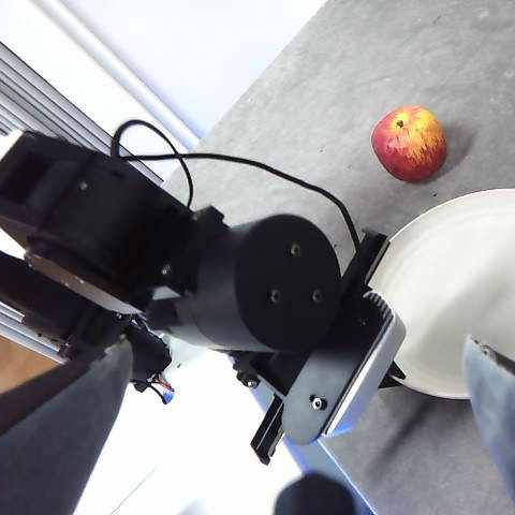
Input: Which one is farther, camera-wise: the plate or the apple? Answer in a sentence.
Output: The apple, it's more distant.
Input: Quick one: is the apple under 4 cm wide? Yes or no?
Output: no
Input: Please compute the straight-line distance between the plate located at (504,283) and the apple located at (408,143). Tell me briefly.
Output: approx 16.8 cm
